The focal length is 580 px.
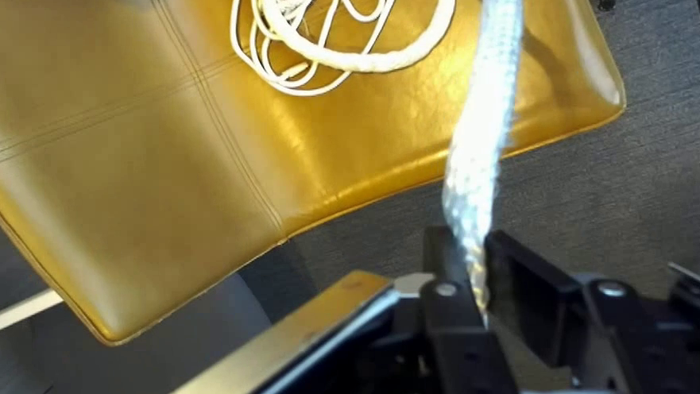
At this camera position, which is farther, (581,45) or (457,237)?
(581,45)

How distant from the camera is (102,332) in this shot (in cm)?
47.8

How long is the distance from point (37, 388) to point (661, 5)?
5.460 ft

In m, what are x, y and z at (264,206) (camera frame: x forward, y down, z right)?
(0.665, 0.010, -0.096)

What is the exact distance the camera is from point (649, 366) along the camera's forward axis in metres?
0.09

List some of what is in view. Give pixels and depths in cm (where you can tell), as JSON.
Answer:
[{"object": "brown chair", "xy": [105, 110], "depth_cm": 53.5}, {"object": "thick white rope", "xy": [480, 118]}]

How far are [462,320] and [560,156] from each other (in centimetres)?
131.5

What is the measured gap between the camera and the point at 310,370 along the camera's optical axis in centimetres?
10.0

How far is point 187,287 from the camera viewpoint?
0.55 meters

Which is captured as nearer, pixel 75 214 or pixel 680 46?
pixel 75 214

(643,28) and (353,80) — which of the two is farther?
(643,28)

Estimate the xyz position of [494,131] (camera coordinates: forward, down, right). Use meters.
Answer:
(0.165, -0.019, 0.041)

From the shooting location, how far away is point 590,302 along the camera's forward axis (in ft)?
0.38

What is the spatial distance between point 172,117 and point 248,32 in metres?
0.13

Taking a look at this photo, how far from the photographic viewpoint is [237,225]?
2.058 ft

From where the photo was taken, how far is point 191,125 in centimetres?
62.0

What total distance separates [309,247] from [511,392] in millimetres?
1402

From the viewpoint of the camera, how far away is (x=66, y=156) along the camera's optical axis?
19.39 inches
